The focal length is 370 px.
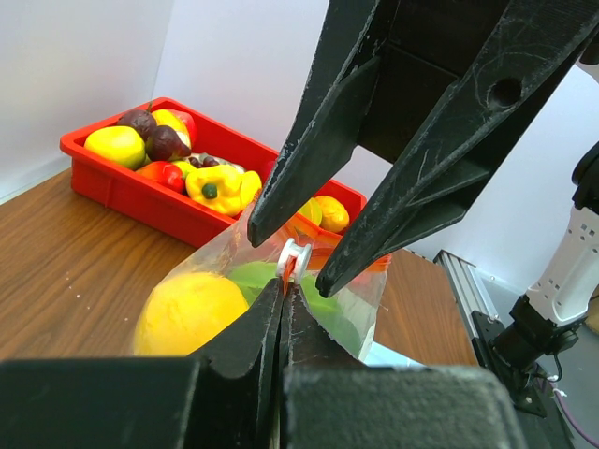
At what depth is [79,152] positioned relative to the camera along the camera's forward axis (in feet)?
1.451

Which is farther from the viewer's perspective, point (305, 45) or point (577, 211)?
point (305, 45)

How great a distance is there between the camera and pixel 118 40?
1.835 ft

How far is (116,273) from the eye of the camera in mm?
421

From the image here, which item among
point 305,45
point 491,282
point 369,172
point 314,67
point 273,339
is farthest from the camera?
point 491,282

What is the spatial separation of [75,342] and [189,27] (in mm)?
605

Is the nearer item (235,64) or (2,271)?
(2,271)

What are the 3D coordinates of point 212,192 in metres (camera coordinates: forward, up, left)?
(0.466, 0.045, 0.118)

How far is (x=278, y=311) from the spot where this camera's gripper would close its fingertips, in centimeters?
4.1

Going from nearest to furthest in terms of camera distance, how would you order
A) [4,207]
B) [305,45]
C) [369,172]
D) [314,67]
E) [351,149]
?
[314,67]
[351,149]
[4,207]
[305,45]
[369,172]

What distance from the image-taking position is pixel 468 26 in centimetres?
12.3

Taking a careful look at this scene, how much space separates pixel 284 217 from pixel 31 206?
447mm

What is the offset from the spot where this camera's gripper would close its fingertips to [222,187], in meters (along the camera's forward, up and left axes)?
(0.321, 0.076, 0.099)

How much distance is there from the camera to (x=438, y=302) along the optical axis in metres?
0.693

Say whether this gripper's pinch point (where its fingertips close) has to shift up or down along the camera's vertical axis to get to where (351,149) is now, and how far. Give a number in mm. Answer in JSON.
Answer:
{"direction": "up", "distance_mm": 61}

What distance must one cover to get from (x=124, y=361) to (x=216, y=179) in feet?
1.480

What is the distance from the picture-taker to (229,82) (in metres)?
0.735

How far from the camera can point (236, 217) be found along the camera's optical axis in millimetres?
494

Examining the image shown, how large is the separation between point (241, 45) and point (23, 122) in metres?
0.404

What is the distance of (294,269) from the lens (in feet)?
0.451

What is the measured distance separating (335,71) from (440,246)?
0.820 metres

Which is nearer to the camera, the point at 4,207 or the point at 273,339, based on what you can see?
the point at 273,339

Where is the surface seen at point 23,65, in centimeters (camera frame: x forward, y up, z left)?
(40.7, 18.2, 31.7)

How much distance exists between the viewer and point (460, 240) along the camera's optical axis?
2.825 feet

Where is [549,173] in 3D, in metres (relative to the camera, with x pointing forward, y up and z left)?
(0.763, 0.114, -0.517)

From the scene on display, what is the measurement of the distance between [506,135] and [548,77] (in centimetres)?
2.3

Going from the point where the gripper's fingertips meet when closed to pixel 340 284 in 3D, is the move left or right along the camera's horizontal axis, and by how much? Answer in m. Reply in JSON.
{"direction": "right", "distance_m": 0.020}
